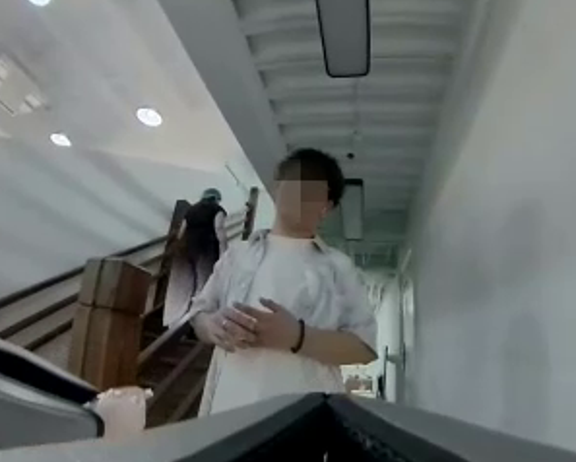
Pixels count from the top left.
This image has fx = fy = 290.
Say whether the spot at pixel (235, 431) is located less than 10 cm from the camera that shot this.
yep

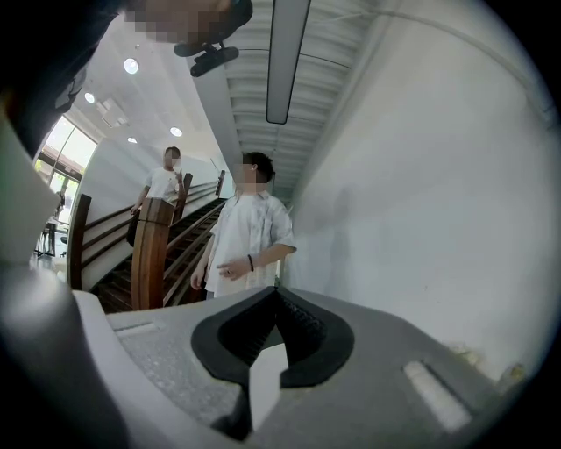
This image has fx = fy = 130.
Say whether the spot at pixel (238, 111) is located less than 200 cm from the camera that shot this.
yep

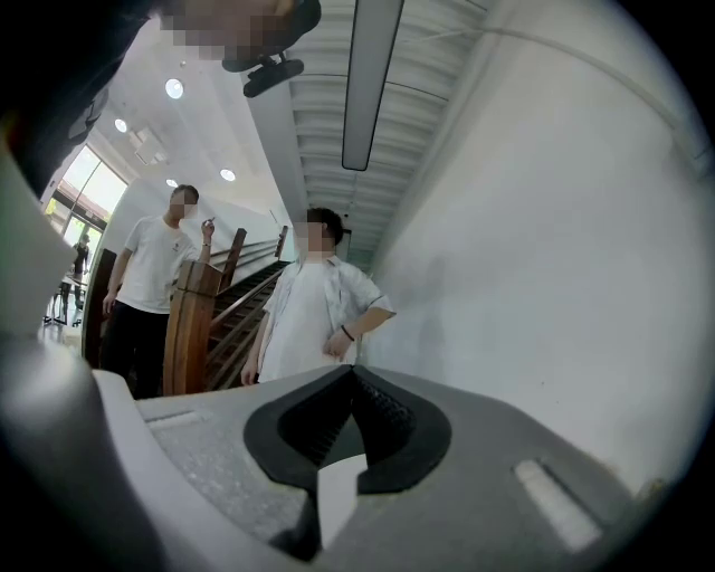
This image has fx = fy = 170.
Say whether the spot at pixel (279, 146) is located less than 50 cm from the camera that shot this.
nope

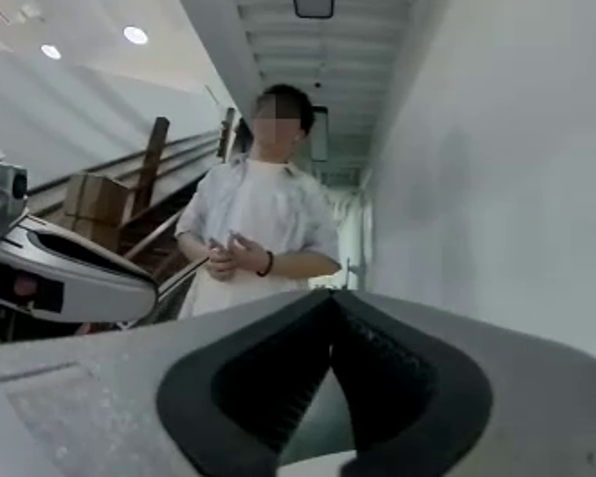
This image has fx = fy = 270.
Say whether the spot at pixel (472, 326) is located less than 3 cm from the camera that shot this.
nope

